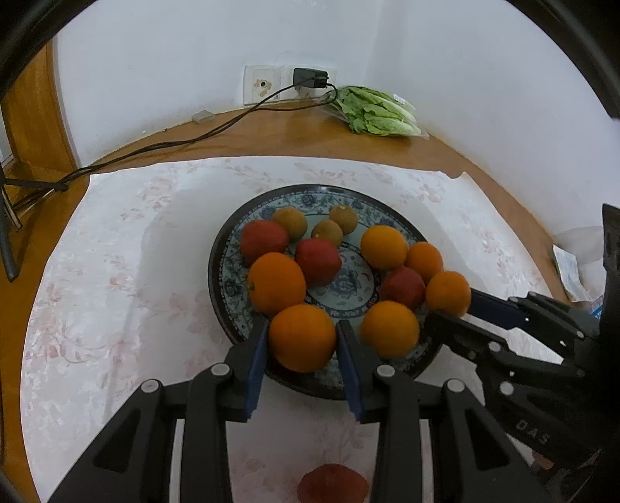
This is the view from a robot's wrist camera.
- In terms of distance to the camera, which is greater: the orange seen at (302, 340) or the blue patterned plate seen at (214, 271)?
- the blue patterned plate
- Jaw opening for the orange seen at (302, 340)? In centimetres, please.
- about 3.1 cm
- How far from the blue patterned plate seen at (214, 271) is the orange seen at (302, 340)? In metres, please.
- about 0.072 m
